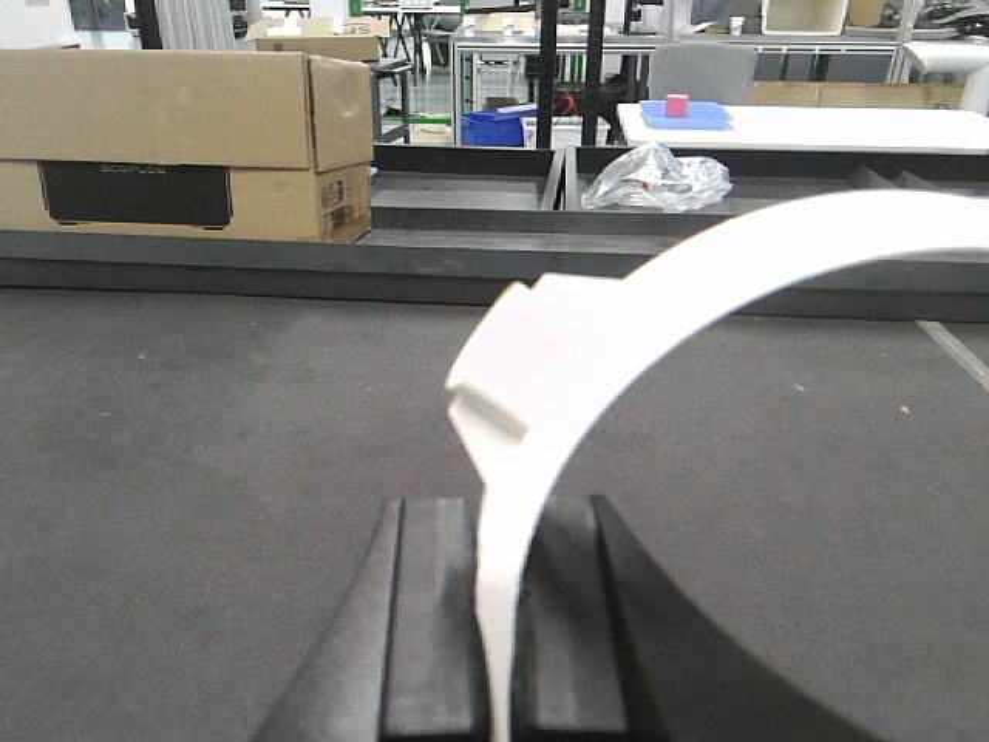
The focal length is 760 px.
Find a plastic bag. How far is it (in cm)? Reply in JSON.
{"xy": [657, 176], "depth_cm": 155.2}
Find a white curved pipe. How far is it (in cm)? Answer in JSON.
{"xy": [696, 279], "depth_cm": 8.9}
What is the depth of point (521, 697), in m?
0.076
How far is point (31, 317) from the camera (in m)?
0.911
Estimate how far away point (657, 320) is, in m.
0.086
